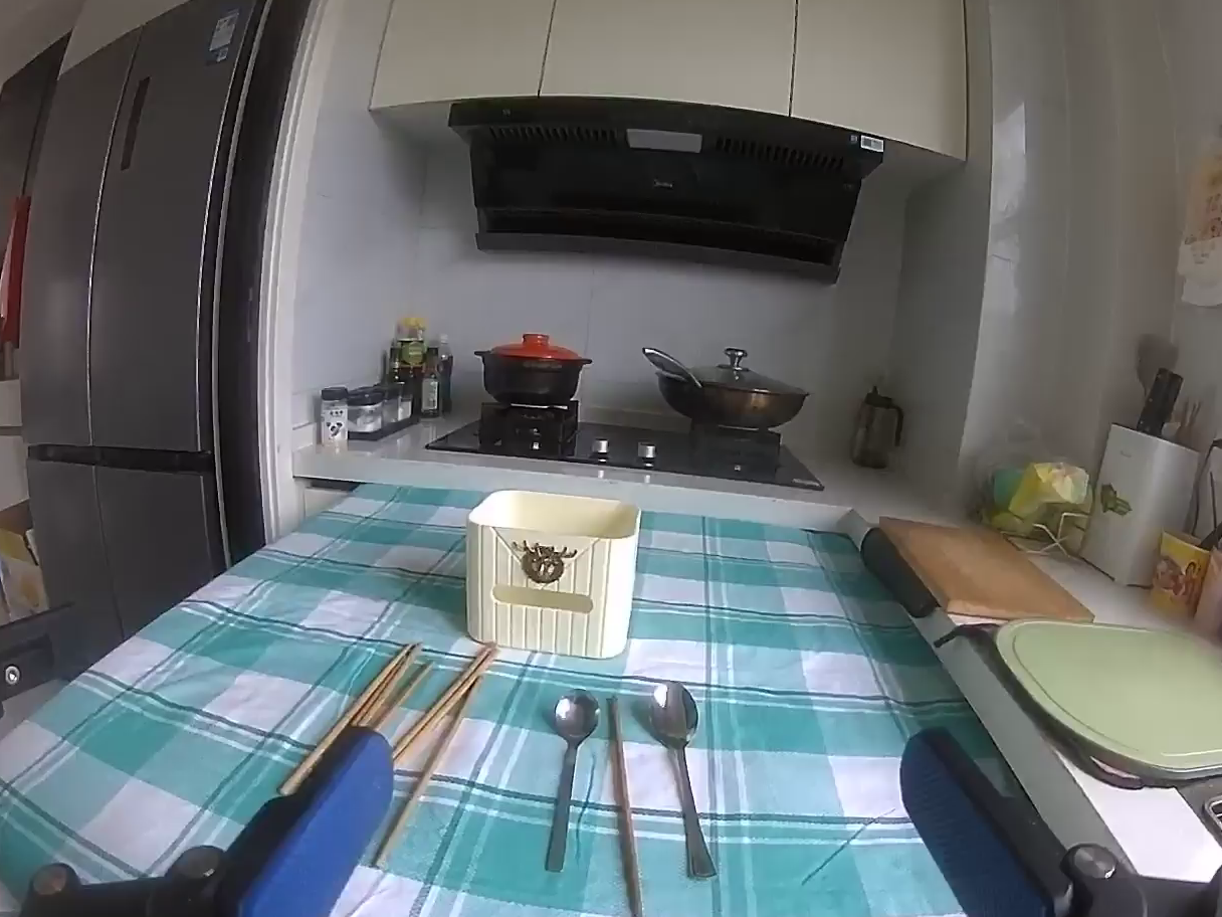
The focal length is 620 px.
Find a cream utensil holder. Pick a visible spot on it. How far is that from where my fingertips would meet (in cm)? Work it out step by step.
Where the fingertips would meet: at (649, 717), depth ≈ 12.9 cm
Cream utensil holder: at (551, 565), depth ≈ 56.4 cm
Forward = object depth - fingertip depth = 56.4 - 12.9 = 43.5 cm
Right of the fingertips ≈ -8.6 cm
Down from the fingertips ≈ -1.9 cm
Total distance = √(forward² + right² + down²) = √(43.5² + (-8.6)² + (-1.9)²) = 44.4 cm
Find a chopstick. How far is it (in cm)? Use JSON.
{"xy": [389, 675], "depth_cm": 52.0}
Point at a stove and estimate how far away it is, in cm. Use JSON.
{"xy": [556, 434], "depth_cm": 124.6}
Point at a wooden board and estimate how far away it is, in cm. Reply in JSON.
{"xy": [975, 570], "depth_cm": 71.4}
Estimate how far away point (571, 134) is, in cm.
108.1
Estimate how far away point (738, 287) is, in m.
1.443
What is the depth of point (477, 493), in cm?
102.6
